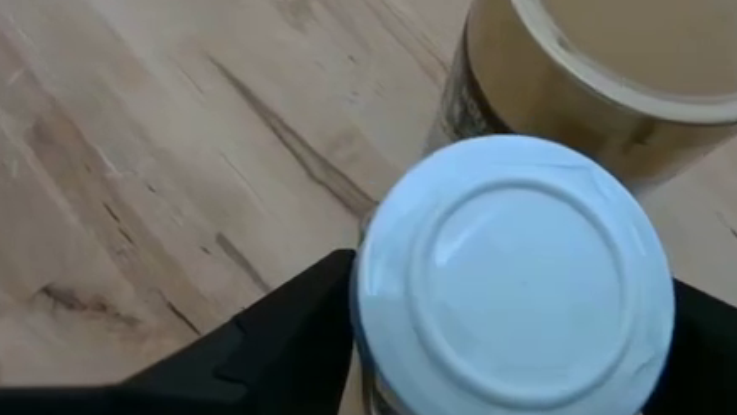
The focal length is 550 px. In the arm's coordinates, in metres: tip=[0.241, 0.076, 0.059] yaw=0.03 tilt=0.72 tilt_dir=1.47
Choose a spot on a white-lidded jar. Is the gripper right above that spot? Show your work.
White-lidded jar: at (513, 296)
Going straight down, the gripper lands at: (488, 278)
Error right in the image ≈ -0.005 m (measured in the arm's xy plane; from this camera angle, the point appears right of the landing spot)
Error up in the image ≈ -0.009 m
Image right, in the arm's axes = (cos(yaw), sin(yaw)) = (cos(0.03), sin(0.03)) = (1.000, 0.030)
Image up, in the arm's axes = (-sin(yaw), cos(yaw)) = (-0.030, 1.000)
Move = error right × image right + error up × image up = -0.005 × (1.000, 0.030) + (-0.009) × (-0.030, 1.000) = (-0.005, -0.009) m
Goal = tip + move = (0.241, 0.076) + (-0.005, -0.009) = (0.236, 0.067) m
Distance to move = √((-0.005)² + (-0.009)²) = 0.010 m
Lined up (within 0.02 m)? 0.010 < 0.02, so yes
